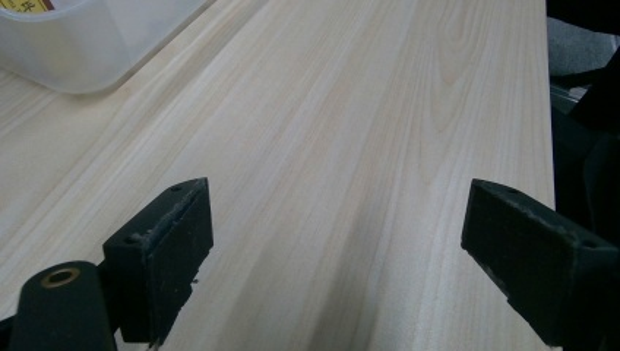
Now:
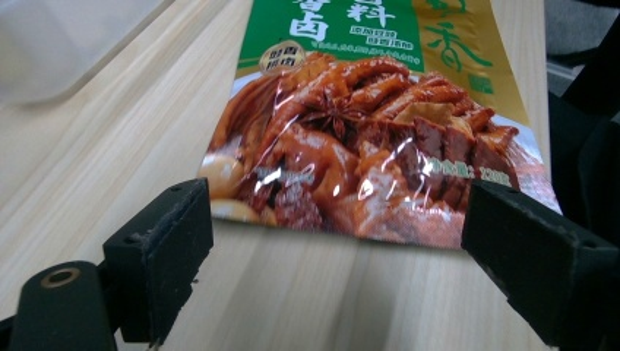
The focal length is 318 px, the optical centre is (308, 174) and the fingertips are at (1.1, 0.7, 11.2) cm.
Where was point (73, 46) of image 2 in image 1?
[123, 43]
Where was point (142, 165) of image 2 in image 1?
[181, 155]
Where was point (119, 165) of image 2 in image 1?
[158, 155]
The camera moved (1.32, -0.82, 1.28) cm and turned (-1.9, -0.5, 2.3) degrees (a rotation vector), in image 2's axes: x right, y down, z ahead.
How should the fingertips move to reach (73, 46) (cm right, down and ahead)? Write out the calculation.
In image 1: (123, 43)
Lens distortion: small
With the camera's turn undone = (123, 43) rotated by (1.9, 0.5, -2.3) degrees = (119, 39)
Shift in x = 119 - 73 = 46 px
Pixels from centre = 119 - 308 = -189 px
Depth = (focal length * move right - pixels from centre * move ahead) / shift = (318 * 1.32 - (-189) * 1.28) / 46 = (419.76 - (-241.92)) / 46 = 661.68 / 46 = 14.4 cm
Right of the camera: about -10.8 cm
Down from the camera: about -5.9 cm
From the fingertips = (right, down, depth) - fingertips = (-10.8, -5.9, 14.4) - (1.1, 0.7, 11.2) = (-11.9, -6.6, 3.2) cm
If I closed now, would that point be between the fingertips? no
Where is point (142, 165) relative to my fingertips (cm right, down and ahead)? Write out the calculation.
In image 1: (181, 155)
Lens distortion: small
With the camera's turn undone = (181, 155) rotated by (1.9, 0.5, -2.3) degrees = (183, 150)
Shift in x = 183 - 142 = 41 px
Pixels from centre = 183 - 308 = -125 px
Depth = (focal length * move right - pixels from centre * move ahead) / shift = (318 * 1.32 - (-125) * 1.28) / 41 = (419.76 - (-160)) / 41 = 579.76 / 41 = 14.1 cm
Right of the camera = (x - centre x) * depth / focal length = (142 - 308) * 14.1 / 318 = -7.4 cm
Down from the camera = (y - centre y) * depth / focal length = (165 - 174) * 14.1 / 318 = -0.4 cm
From the fingertips = (right, down, depth) - fingertips = (-7.4, -0.4, 14.1) - (1.1, 0.7, 11.2) = (-8.5, -1.1, 2.9) cm
If I closed now, would that point be between the fingertips? no
